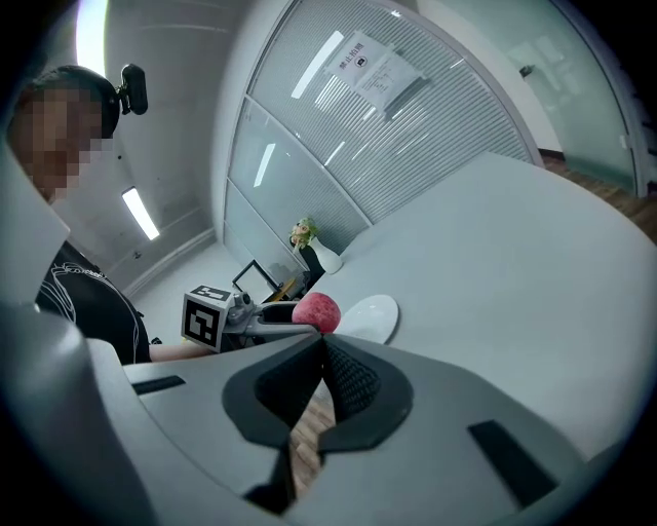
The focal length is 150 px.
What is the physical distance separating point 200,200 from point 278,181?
305.9 centimetres

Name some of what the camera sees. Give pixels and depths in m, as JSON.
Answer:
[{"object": "plate", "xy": [371, 317], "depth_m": 0.290}, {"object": "apple", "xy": [318, 311], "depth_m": 0.207}]

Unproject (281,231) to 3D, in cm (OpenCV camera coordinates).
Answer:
(-57.2, -33.6, 186.0)

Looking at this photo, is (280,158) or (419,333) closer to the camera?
(419,333)

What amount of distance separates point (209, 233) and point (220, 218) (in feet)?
3.429

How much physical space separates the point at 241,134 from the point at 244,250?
2.141 metres

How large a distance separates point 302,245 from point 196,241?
3.965m

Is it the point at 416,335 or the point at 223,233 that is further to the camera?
the point at 223,233

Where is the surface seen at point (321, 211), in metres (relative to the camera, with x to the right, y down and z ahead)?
(-0.055, -0.425, 1.346)

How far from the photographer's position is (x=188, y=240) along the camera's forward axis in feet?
10.018

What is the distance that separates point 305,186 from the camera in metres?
1.285

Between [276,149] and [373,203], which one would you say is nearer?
[373,203]

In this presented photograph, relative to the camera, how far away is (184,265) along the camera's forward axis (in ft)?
10.032

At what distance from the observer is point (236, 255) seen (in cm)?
344.2

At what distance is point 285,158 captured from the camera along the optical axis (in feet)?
3.974

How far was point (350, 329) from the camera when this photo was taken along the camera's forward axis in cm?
30.5

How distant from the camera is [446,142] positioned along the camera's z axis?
580 millimetres

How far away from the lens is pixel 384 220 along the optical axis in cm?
98.1
